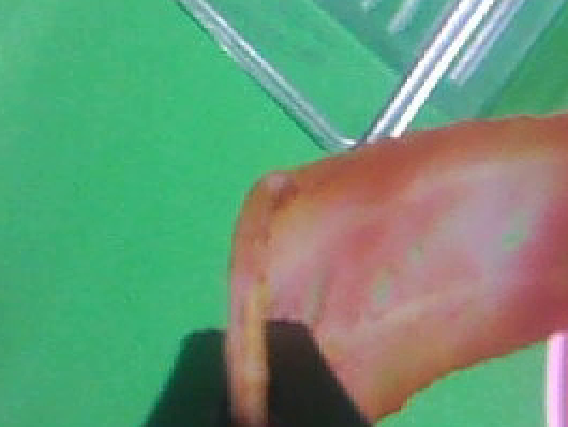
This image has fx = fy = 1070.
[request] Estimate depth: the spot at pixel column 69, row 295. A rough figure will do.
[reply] About 362 millimeters.
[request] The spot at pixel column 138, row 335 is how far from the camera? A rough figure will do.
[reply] Maybe 342 millimeters.
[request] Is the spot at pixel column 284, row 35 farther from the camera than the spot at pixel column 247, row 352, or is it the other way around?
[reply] The spot at pixel column 284, row 35, it's more distant.
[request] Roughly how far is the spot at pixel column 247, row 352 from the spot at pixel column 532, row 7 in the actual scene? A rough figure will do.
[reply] About 169 millimeters apart.
